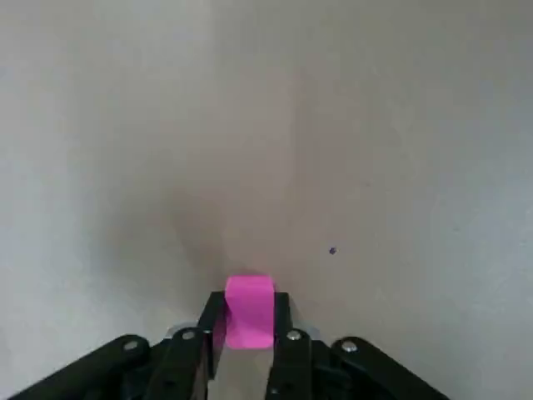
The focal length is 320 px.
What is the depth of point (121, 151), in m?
0.151
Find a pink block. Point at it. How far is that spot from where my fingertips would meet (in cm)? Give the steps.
Where the fingertips would meet: at (250, 309), depth ≈ 15.6 cm
Pink block: at (248, 293), depth ≈ 14.8 cm
Forward = object depth − fingertip depth = 14.8 − 15.6 = -0.8 cm
Right of the fingertips ≈ -0.1 cm
Down from the fingertips ≈ -1.0 cm
Total distance = √(forward² + right² + down²) = √((-0.8)² + (-0.1)² + (-1.0)²) = 1.3 cm
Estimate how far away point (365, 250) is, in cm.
16.3
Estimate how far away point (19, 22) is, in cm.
13.9
